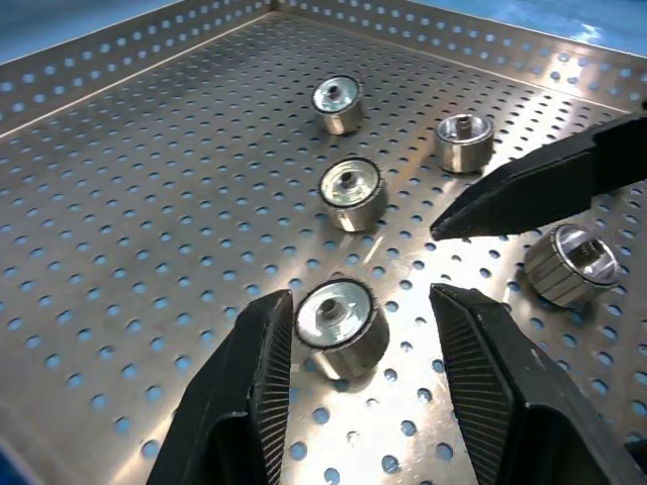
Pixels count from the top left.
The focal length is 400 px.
1. I'm curious, is the small shiny ribbed steel roller at (571, 267) narrower than 8 cm? Reply YES or NO.
YES
2. For a robot that picked up the small shiny ribbed steel roller at (571, 267), which way would it carry it to reach the shiny metal roller at (351, 186), left or right in the frame?
Left
3. With the gripper camera view in mind, would the shiny metal roller at (351, 186) be wider than 1 cm? Reply YES or NO.
YES
